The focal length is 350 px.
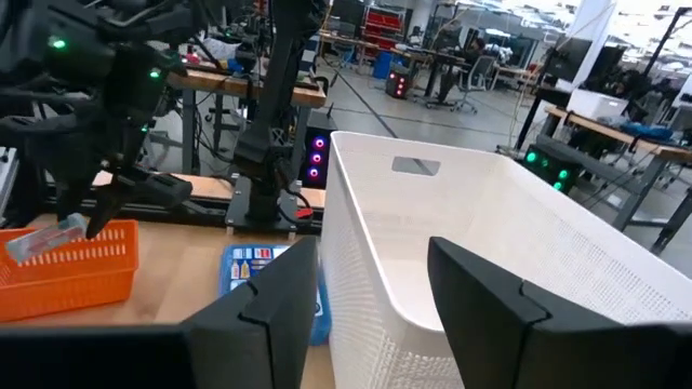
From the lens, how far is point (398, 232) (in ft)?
1.903

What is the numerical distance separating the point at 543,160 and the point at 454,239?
3182mm

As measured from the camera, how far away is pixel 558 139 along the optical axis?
3.543m

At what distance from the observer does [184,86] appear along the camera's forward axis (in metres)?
1.599

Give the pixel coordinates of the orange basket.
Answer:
(66,269)

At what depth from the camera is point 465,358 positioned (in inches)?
3.27

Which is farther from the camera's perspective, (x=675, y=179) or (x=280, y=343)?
(x=675, y=179)

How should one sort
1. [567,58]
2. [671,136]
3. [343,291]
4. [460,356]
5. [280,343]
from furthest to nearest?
1. [567,58]
2. [671,136]
3. [343,291]
4. [460,356]
5. [280,343]

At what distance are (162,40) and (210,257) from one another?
321 millimetres

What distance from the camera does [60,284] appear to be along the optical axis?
37.9cm

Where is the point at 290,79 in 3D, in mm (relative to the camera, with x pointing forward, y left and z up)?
(520, 80, 171)

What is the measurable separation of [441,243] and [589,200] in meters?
3.940

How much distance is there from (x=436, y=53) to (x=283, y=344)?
5.843 m

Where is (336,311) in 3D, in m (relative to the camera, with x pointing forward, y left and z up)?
(0.392, 0.008, -0.131)

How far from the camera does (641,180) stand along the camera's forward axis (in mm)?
2553

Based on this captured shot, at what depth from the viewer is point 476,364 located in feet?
0.255

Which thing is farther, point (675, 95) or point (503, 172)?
point (675, 95)

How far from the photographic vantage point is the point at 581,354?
0.048 metres
